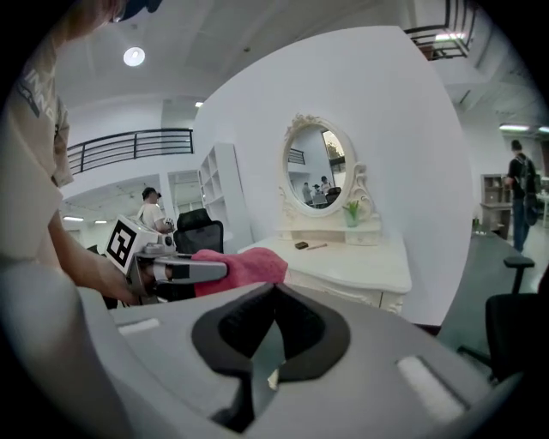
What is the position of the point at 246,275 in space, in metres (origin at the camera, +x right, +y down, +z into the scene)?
(-0.044, 0.086, 0.182)

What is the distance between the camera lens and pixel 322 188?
0.870 m

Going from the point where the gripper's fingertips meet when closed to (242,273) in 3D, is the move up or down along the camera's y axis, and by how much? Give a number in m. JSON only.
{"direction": "down", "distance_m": 0.030}

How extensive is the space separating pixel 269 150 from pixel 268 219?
2.260 ft

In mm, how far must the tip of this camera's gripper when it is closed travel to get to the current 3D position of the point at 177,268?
126

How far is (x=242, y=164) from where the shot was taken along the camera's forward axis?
4.895 ft

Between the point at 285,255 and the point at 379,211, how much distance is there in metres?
0.621

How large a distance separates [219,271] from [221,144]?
1722 mm

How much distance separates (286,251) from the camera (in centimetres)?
78.8

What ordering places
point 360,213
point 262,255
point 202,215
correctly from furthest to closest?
point 202,215 > point 360,213 > point 262,255

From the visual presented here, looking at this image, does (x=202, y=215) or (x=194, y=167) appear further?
(x=194, y=167)

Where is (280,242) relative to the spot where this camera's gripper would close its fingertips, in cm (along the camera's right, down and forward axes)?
(4.7, 13.3, 87.9)

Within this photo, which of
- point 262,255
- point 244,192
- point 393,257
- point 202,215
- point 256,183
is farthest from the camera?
point 244,192

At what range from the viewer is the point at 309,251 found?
0.714 m

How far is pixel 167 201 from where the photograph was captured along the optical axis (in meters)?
2.597

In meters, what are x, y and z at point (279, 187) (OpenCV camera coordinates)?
(0.030, -0.262, 1.078)

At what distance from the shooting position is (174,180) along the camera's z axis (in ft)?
10.153

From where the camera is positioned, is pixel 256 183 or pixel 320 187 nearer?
pixel 320 187

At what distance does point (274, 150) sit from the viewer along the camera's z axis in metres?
1.083

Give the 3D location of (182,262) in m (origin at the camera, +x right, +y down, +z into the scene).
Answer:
(-0.124, 0.059, 0.145)

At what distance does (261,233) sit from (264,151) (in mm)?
917

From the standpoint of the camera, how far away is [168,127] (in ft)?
8.659

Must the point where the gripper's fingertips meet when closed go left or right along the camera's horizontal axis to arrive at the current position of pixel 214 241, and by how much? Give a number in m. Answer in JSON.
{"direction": "left", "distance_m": 0.584}

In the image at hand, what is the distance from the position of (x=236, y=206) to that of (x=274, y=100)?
3.934 ft

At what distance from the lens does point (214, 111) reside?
1736mm

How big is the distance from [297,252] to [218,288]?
62.1cm
